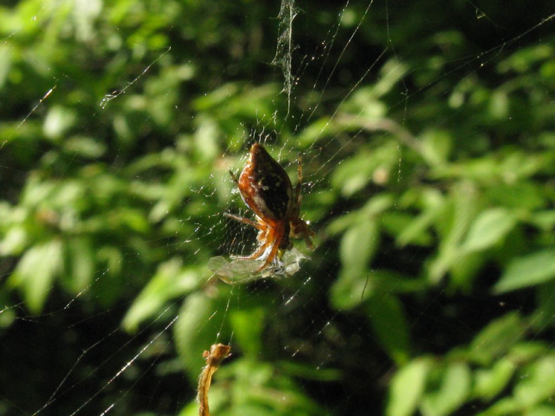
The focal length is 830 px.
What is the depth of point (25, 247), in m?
0.448
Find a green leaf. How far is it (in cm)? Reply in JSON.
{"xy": [199, 330], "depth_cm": 39.6}
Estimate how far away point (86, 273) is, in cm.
42.0
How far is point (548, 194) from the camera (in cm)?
38.8
